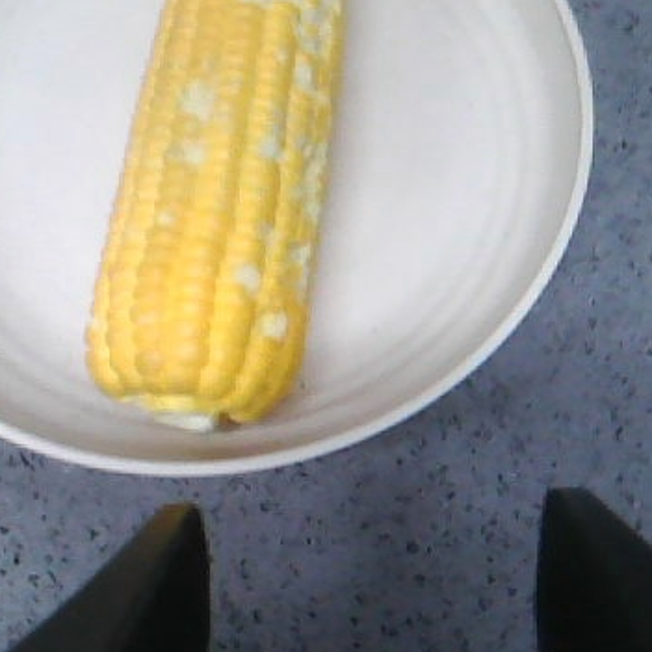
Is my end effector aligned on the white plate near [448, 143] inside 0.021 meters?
no
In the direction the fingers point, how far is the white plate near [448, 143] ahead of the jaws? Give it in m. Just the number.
0.150
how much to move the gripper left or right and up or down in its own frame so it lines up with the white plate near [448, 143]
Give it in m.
right 0.024, then up 0.026
